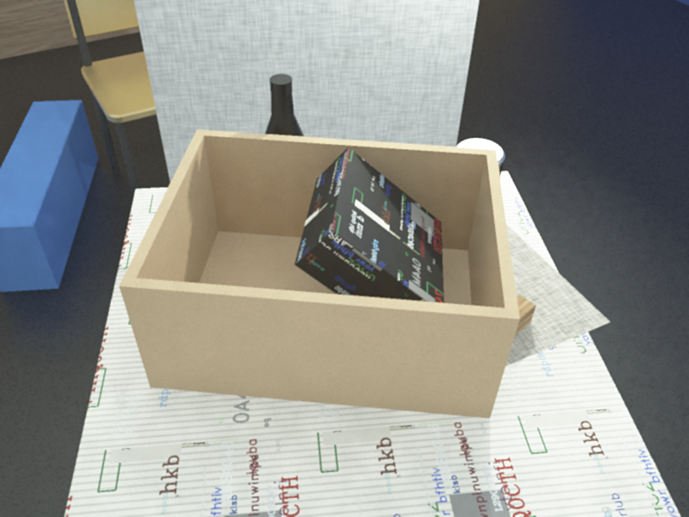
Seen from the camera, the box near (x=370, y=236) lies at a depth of 75 centimeters.
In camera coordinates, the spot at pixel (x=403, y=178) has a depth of 88 centimeters.
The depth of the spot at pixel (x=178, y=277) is 80 centimeters.
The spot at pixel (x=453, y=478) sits 69 centimeters from the camera.
